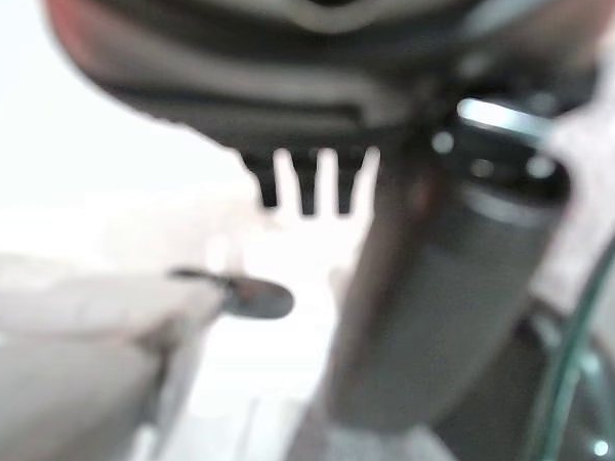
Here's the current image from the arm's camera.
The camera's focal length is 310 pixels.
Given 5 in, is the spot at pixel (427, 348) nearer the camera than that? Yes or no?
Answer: Yes
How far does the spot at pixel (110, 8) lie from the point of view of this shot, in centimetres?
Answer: ~4.2 cm
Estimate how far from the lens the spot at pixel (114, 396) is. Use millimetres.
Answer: ~112 mm
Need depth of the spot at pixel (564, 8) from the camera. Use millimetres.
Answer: ~40 mm
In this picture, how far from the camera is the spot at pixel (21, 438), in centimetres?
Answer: ~8.0 cm
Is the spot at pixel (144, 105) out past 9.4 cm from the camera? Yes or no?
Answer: No
